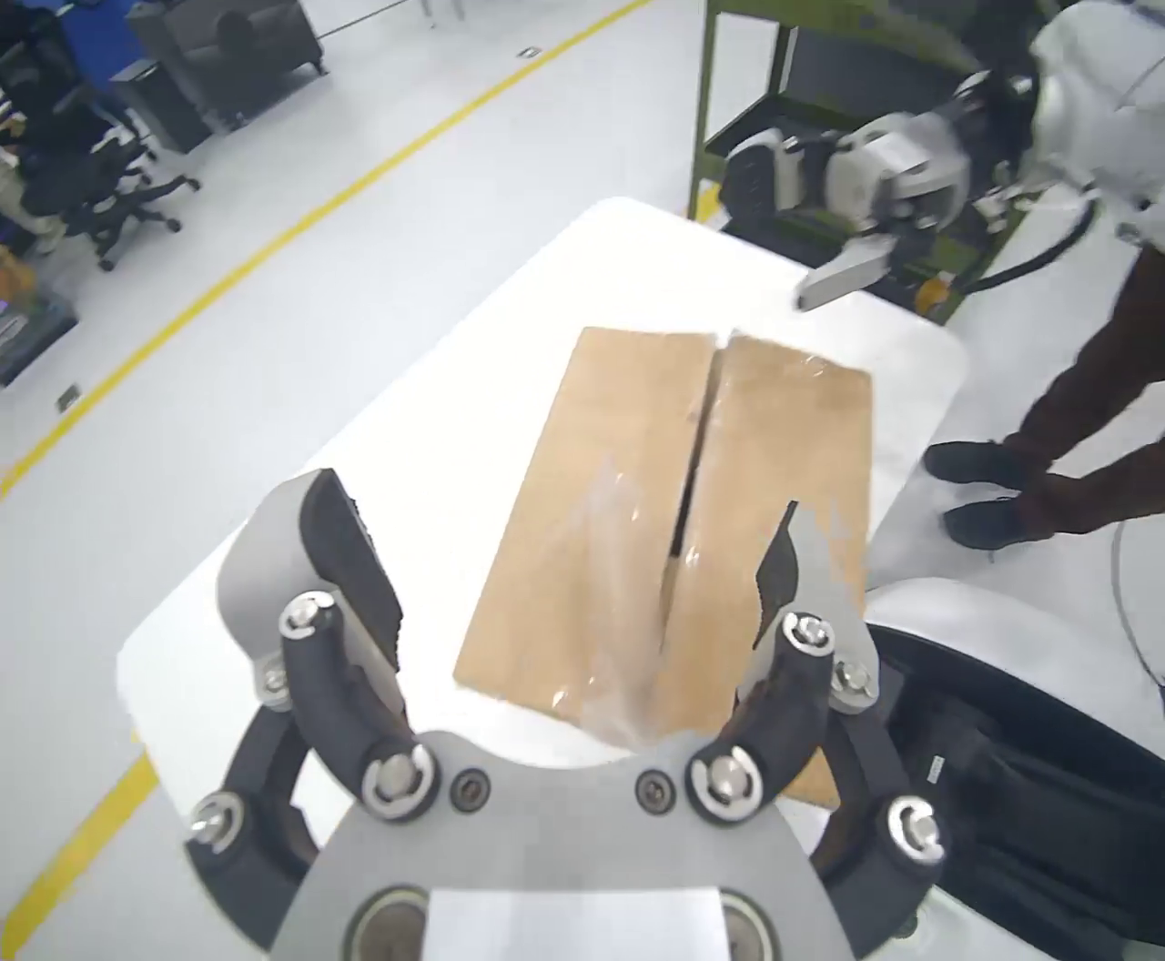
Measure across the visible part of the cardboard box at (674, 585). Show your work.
Real size ≈ 30.6 cm
Endpoints: (617, 742), (764, 342)
Apparent size = √((764 − 617)² + (742 − 342)²) = 426 px
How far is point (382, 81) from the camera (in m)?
2.522
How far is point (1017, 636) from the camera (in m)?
0.596
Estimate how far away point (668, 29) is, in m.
2.373
